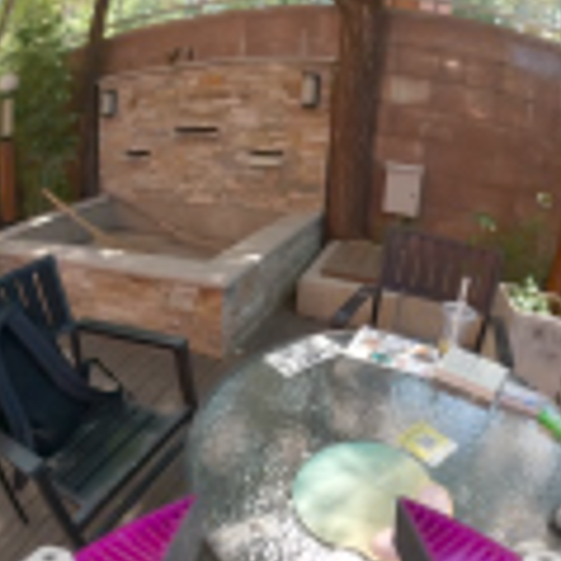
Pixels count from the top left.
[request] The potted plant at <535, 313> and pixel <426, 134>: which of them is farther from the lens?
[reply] Pixel <426, 134> is deeper.
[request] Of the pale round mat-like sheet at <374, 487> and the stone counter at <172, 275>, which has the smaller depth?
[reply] Should be the pale round mat-like sheet.
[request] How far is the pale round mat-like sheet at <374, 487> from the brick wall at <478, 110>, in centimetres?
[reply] Approximately 349.6 cm.
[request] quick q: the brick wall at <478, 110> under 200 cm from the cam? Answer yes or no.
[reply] No
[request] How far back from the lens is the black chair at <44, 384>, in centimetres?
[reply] I'd estimate 102.9 cm.
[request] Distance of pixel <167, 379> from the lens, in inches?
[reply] 81.0 in, roughly.
